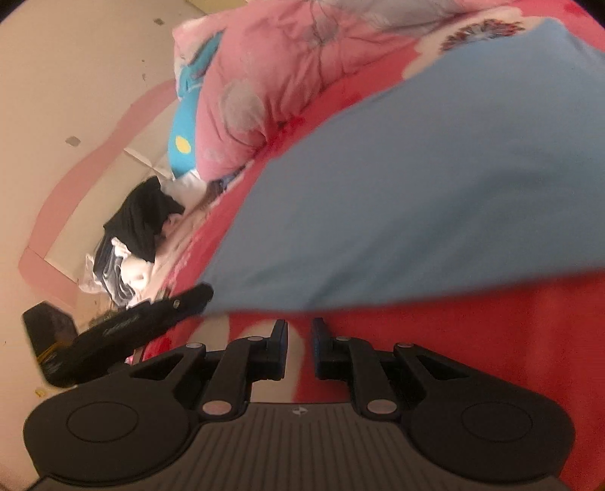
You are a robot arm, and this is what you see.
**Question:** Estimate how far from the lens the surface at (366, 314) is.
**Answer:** About 13.4 cm

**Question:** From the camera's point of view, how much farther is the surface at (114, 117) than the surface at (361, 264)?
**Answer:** About 93.4 cm

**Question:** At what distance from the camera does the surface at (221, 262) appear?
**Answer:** About 32.6 cm

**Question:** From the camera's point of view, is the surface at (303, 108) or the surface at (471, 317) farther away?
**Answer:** The surface at (303, 108)

